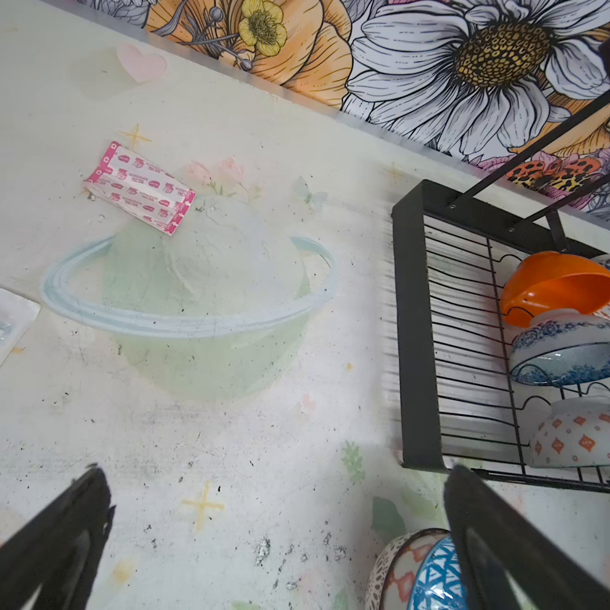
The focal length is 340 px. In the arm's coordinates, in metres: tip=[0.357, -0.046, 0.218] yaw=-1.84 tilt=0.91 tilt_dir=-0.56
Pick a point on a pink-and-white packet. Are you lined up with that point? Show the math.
Pink-and-white packet: pixel (126, 181)
Going straight down, the gripper lands at: (186, 462)
Gap right in the image ≈ -0.078 m
Gap up in the image ≈ 0.230 m
Image right, in the arm's axes = (cos(yaw), sin(yaw)) = (cos(-1.84), sin(-1.84)) = (-0.266, -0.964)
Image up, in the arm's axes = (-sin(yaw), cos(yaw)) = (0.964, -0.266)
Move = gap right × image right + gap up × image up = -0.078 × (-0.266, -0.964) + 0.230 × (0.964, -0.266) = (0.242, 0.014) m
New position = tip + move = (0.357, -0.046) + (0.242, 0.014) = (0.599, -0.032) m
Distance to move = √(0.242² + 0.014²) = 0.242 m
Lined up (within 0.02 m)? 0.242 ≥ 0.02, so no
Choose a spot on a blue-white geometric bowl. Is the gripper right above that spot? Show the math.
Blue-white geometric bowl: pixel (574, 348)
Going straight down, the gripper lands at: (186, 462)
Gap right in the image ≈ 0.362 m
Gap up in the image ≈ 0.094 m
Image right, in the arm's axes = (cos(yaw), sin(yaw)) = (cos(-1.84), sin(-1.84)) = (-0.266, -0.964)
Image up, in the arm's axes = (-sin(yaw), cos(yaw)) = (0.964, -0.266)
Move = gap right × image right + gap up × image up = 0.362 × (-0.266, -0.964) + 0.094 × (0.964, -0.266) = (-0.006, -0.374) m
New position = tip + move = (0.357, -0.046) + (-0.006, -0.374) = (0.351, -0.420) m
Distance to move = √((-0.006)² + (-0.374)²) = 0.374 m
Lined up (within 0.02 m)? 0.374 ≥ 0.02, so no
